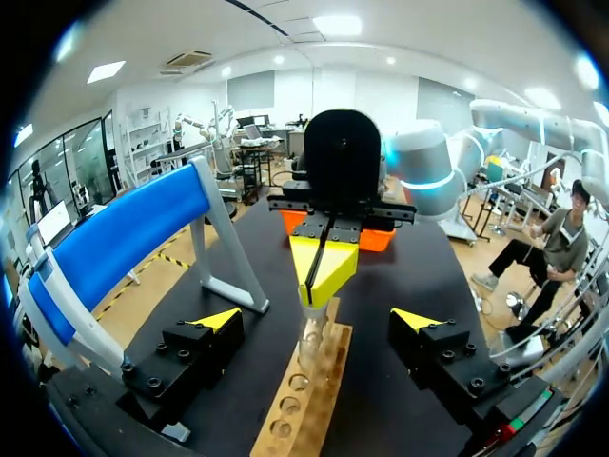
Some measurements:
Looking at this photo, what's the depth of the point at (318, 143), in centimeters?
15.9 cm
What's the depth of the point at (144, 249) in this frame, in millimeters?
156 mm
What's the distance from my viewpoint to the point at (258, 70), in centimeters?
386.4 cm
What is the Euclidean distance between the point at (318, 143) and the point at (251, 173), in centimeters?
268.3 cm
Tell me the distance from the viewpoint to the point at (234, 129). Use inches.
103.6 in
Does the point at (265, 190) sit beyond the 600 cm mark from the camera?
no
